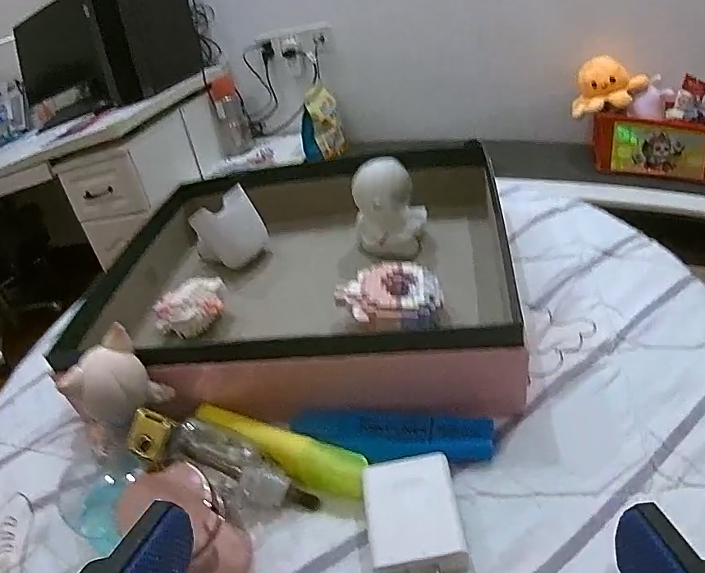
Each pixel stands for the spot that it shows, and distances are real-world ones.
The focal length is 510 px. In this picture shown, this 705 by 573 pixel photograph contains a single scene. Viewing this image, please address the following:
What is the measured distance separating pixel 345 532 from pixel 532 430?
0.10m

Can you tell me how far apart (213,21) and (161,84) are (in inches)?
12.09

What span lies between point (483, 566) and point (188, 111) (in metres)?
1.43

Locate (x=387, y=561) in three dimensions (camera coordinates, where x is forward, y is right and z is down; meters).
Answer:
(0.171, 0.012, 0.103)

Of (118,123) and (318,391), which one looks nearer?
(318,391)

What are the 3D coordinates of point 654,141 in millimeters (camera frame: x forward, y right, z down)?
(1037, 711, -379)

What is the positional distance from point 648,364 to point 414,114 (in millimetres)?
1302

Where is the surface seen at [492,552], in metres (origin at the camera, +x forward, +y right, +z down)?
(0.181, 0.056, 0.108)

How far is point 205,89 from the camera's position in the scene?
141.5cm

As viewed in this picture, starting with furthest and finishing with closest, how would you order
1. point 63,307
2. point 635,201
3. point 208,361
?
point 63,307 → point 635,201 → point 208,361

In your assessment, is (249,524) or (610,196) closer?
(249,524)

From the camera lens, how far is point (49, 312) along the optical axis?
74.65 inches

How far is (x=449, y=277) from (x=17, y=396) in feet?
1.12

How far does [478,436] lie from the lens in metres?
0.22

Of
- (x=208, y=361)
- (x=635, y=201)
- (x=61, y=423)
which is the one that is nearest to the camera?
(x=208, y=361)

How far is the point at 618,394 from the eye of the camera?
0.766 feet

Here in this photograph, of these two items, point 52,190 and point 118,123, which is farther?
point 52,190

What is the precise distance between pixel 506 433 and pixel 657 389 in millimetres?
89

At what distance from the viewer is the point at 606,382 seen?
0.794 feet

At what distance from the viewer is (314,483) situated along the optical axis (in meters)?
0.22

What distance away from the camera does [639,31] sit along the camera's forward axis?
106.4cm

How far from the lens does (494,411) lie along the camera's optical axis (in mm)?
240

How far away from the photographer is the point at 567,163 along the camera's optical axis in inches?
47.02
